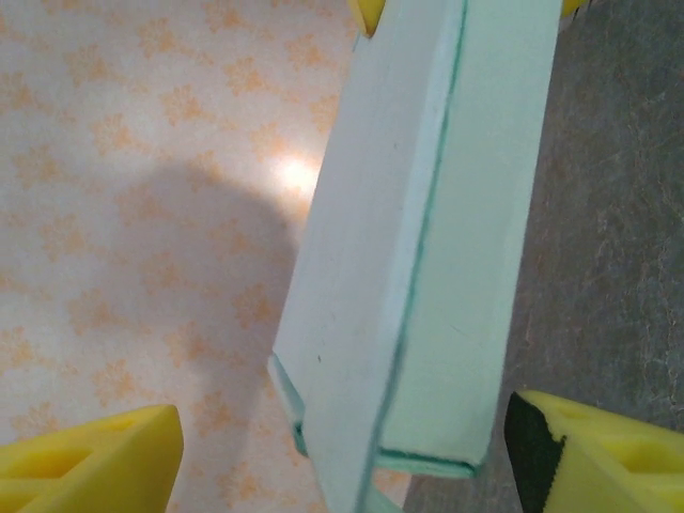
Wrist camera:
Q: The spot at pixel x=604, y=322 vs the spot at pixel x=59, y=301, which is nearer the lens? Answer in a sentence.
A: Comparing how far the spot at pixel x=604, y=322 and the spot at pixel x=59, y=301 are from the camera, the nearer is the spot at pixel x=604, y=322.
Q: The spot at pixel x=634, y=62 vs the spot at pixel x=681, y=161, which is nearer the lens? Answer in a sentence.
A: Comparing how far the spot at pixel x=634, y=62 and the spot at pixel x=681, y=161 are from the camera, the nearer is the spot at pixel x=681, y=161.
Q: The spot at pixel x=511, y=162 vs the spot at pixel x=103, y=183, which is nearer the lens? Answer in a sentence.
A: Comparing how far the spot at pixel x=511, y=162 and the spot at pixel x=103, y=183 are from the camera, the nearer is the spot at pixel x=511, y=162.
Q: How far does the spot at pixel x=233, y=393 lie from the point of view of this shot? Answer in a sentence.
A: The distance from the camera to the spot at pixel x=233, y=393 is 0.537 metres.
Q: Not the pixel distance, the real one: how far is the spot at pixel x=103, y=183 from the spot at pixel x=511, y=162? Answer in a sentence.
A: The distance from the spot at pixel x=103, y=183 to the spot at pixel x=511, y=162 is 0.554 metres.
